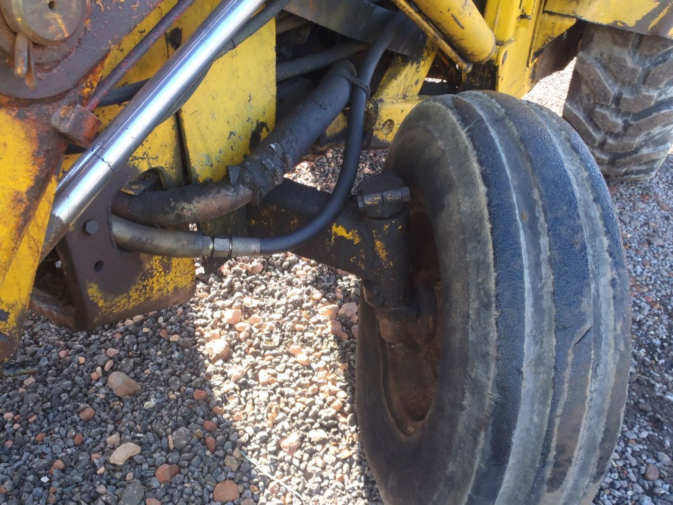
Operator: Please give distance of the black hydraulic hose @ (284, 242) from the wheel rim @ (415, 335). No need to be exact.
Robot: 0.3 meters
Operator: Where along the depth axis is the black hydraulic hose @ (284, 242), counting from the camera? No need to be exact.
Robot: 1.5 meters
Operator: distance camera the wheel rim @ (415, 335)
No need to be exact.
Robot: 1.6 meters
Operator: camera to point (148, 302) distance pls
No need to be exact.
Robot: 1.5 meters
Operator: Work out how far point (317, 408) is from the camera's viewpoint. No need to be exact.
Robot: 1.8 meters
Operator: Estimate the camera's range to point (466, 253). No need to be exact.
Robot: 1.3 meters
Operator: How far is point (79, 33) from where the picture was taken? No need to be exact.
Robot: 1.1 meters
